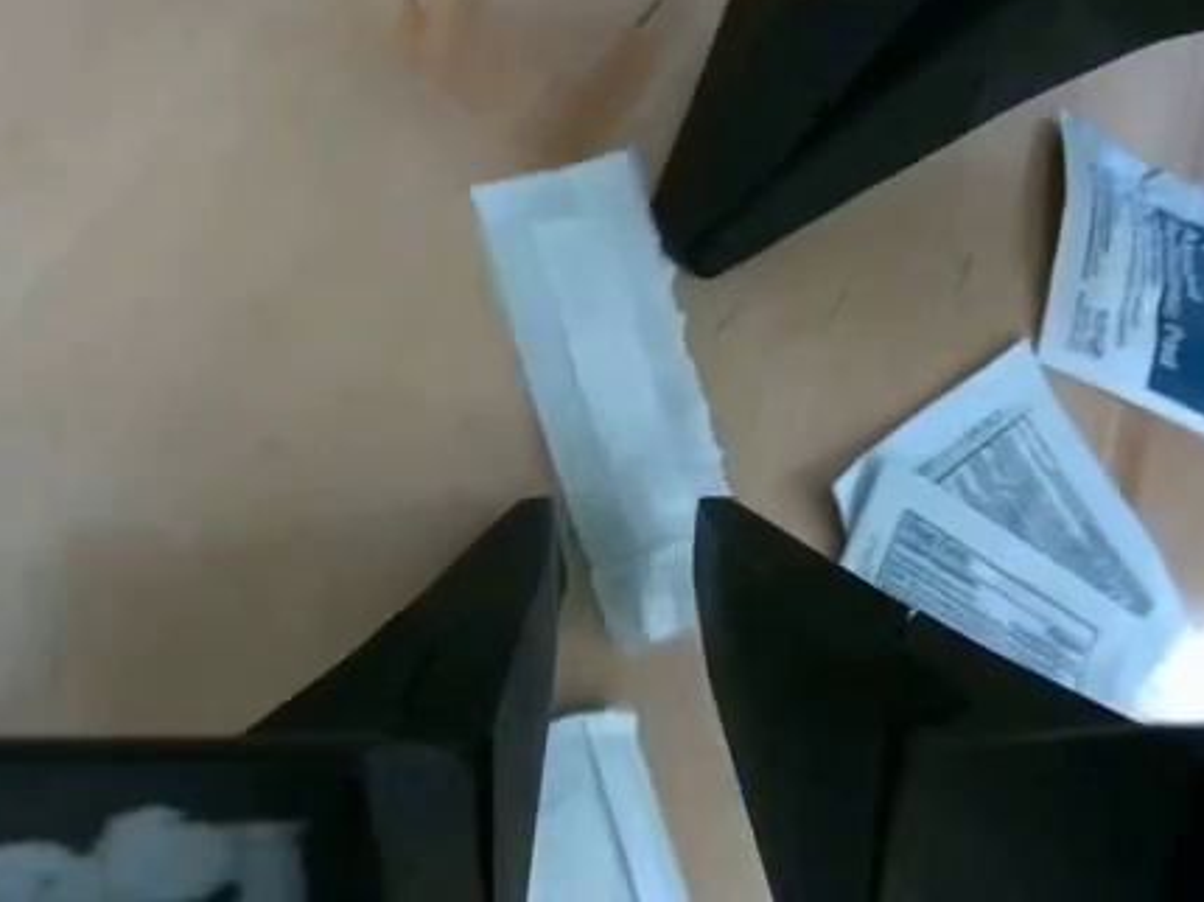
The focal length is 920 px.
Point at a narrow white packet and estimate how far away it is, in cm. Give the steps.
Location: (581, 270)
Edge pixels: (549, 171), (696, 621)
Span in the image = √((696 - 549)² + (621 - 171)²) = 473 px
Actual span ≈ 6.2 cm
Distance from the camera = focal length · actual span / span in the image = 920 · 6.2 / 473 = 12.1 cm
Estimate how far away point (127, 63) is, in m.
0.106
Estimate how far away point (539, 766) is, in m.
0.090
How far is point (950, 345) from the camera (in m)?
0.140
